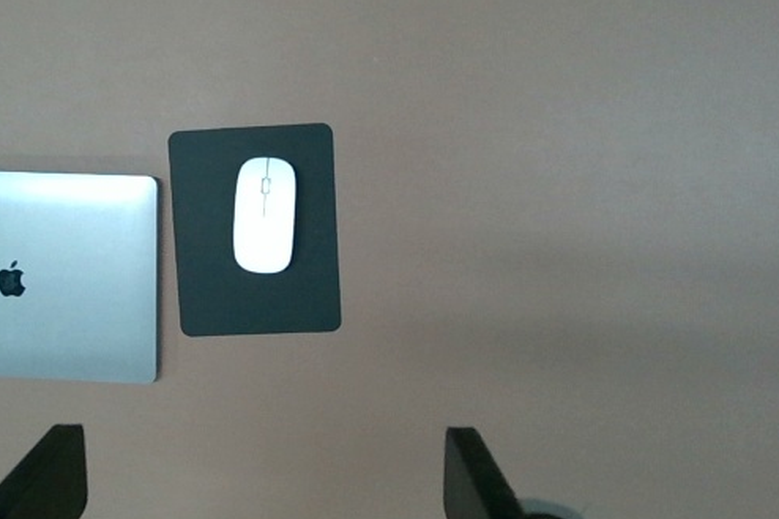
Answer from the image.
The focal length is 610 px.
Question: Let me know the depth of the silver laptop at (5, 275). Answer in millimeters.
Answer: 620 mm

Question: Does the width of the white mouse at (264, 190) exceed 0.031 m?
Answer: yes

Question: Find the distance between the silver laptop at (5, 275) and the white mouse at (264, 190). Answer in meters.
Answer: 0.280 m

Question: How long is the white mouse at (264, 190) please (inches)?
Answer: 4.4 in

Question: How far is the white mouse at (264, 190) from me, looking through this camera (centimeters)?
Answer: 59.4 cm

